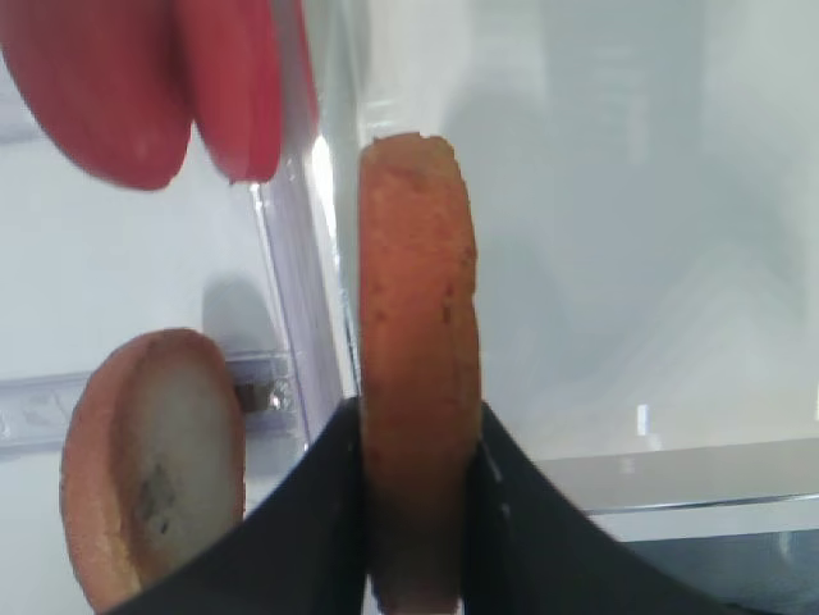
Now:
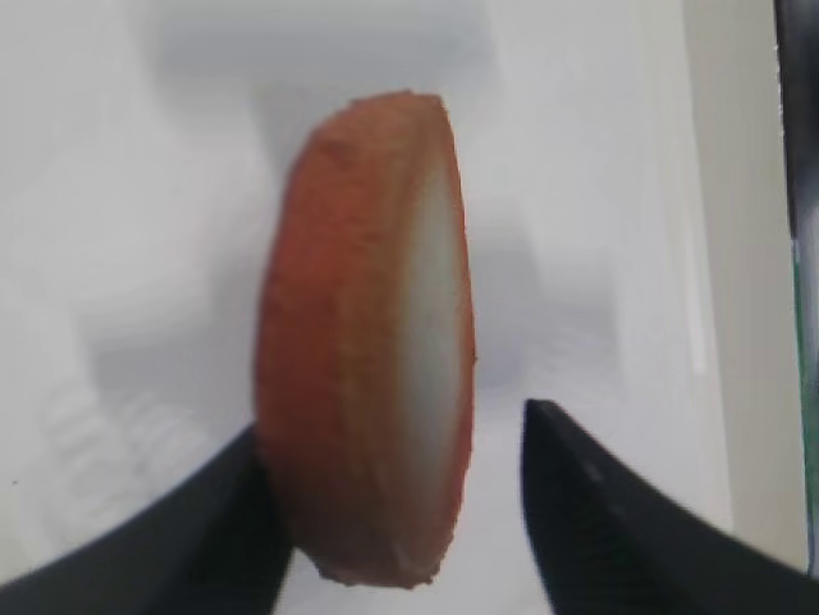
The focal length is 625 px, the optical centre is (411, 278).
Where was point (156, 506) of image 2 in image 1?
on the gripper
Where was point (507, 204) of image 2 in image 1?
out of view
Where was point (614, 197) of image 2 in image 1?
out of view
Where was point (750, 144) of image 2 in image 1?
out of view
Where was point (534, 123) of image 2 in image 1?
out of view
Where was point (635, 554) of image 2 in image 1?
on the gripper
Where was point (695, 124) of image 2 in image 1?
out of view
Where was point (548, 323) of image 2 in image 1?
out of view
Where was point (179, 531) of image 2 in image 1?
on the gripper
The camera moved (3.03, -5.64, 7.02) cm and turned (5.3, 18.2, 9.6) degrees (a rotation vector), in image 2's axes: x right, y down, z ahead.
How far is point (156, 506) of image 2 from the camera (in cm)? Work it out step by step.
Same point in image 1: it moves with the camera, so can't triangulate
Depth ≈ 8.0 cm
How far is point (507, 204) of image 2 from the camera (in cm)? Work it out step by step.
Same point in image 1: out of view, so can't triangulate
Depth ≈ 17.4 cm
